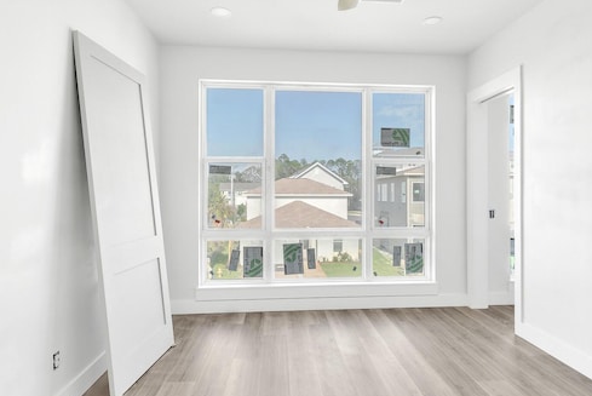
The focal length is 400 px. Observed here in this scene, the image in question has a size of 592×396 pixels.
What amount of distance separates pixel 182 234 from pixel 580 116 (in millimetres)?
3544

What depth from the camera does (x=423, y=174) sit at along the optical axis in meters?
4.44

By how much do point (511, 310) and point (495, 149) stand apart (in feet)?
5.67

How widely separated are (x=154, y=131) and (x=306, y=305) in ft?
7.63

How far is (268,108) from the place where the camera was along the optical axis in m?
4.27

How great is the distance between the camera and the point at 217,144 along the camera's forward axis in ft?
14.0

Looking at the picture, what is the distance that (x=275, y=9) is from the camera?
321 cm

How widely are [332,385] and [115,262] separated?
157 cm

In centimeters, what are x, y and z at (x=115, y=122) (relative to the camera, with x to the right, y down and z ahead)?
(-124, -52, 278)

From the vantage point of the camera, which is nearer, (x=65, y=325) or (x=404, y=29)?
(x=65, y=325)

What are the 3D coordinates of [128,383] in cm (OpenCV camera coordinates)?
(-104, 115, 256)

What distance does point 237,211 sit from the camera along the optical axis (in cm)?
428

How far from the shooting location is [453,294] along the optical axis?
169 inches

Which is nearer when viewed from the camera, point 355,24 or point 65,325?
point 65,325

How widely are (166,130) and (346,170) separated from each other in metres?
1.93

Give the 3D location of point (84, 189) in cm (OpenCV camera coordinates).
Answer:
(-132, -6, 253)

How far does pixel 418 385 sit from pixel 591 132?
200 centimetres

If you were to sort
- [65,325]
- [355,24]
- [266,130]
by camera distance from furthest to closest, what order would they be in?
[266,130] > [355,24] > [65,325]

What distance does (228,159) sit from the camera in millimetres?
4255

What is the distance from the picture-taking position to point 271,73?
414 cm

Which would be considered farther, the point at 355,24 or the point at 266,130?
the point at 266,130

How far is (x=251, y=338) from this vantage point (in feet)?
11.2

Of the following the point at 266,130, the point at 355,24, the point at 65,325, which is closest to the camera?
the point at 65,325
